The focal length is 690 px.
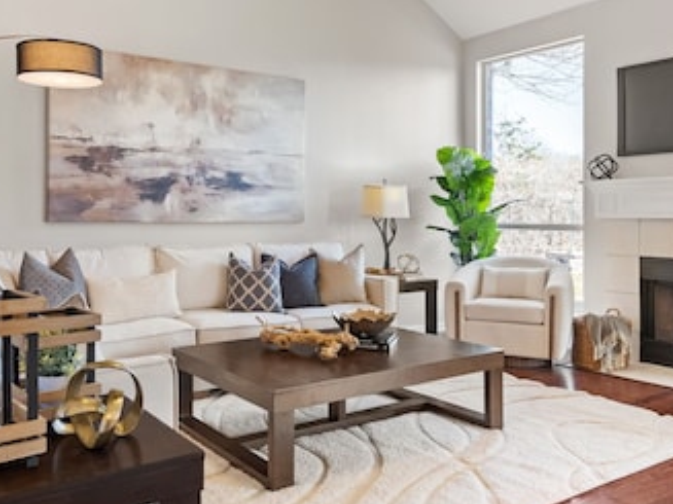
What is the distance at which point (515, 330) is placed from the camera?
497cm

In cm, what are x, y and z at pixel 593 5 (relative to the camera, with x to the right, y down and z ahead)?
(210, -202, 551)

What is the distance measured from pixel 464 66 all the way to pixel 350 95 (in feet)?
4.57

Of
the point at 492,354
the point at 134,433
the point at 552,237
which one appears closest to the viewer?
the point at 134,433

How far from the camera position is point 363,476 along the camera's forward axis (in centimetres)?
296

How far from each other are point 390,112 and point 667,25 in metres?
2.34

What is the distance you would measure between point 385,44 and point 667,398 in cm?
369

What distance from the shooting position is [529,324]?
4.91m

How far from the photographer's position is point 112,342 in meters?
3.78

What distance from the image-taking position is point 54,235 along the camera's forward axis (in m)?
4.63

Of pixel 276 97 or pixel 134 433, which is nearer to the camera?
pixel 134 433

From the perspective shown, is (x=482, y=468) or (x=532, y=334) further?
(x=532, y=334)

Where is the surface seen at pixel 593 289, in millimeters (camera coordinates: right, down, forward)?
(2089, 290, 5641)

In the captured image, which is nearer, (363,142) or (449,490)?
(449,490)

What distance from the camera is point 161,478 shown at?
1507mm

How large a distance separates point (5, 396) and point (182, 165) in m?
3.74

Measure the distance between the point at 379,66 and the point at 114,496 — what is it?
17.1 ft

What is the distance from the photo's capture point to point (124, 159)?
482 centimetres

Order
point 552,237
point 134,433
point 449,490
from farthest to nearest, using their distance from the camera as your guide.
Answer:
point 552,237
point 449,490
point 134,433

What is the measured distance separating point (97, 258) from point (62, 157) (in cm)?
73

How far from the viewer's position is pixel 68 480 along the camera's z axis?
1418 mm

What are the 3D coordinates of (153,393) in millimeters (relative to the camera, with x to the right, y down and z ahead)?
(-573, 439, 2195)

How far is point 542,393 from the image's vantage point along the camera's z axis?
4.24m
